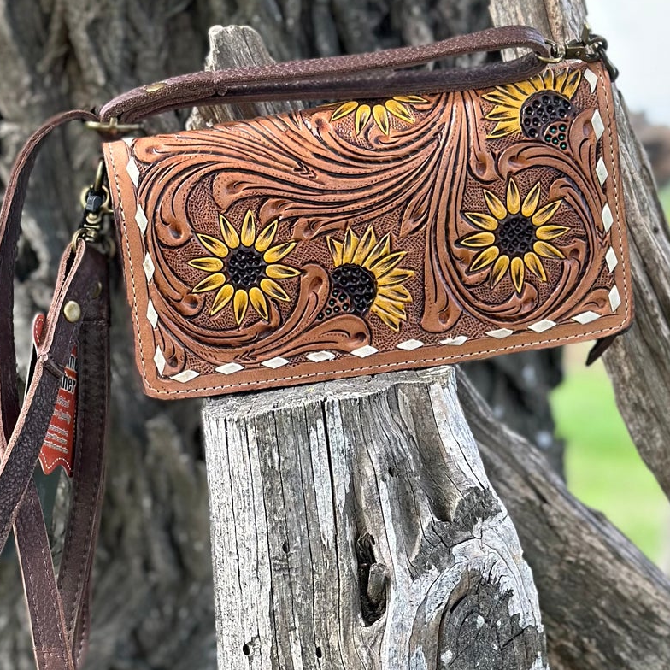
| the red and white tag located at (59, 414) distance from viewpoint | 26.5 inches. |
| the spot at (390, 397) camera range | 24.4 inches. |
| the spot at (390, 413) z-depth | 24.3 inches. |
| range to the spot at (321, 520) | 23.7 inches. |
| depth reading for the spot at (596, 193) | 24.9 inches. |
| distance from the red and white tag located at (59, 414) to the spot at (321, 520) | 5.5 inches. |
